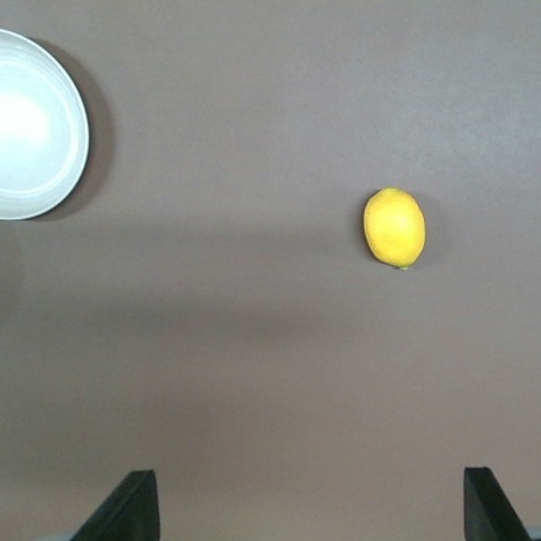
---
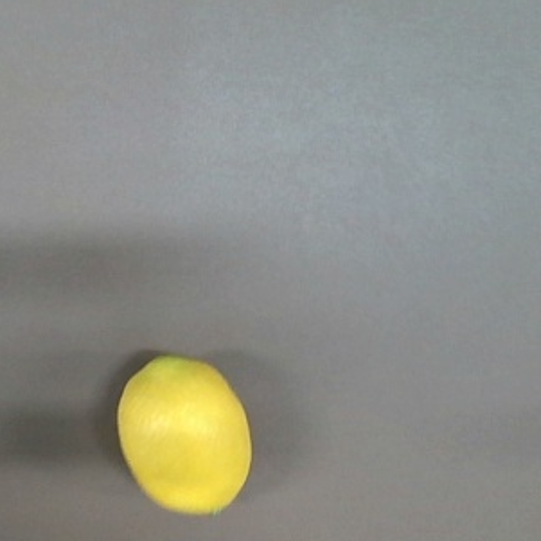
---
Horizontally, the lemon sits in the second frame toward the left.
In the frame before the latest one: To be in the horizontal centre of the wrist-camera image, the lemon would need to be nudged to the left.
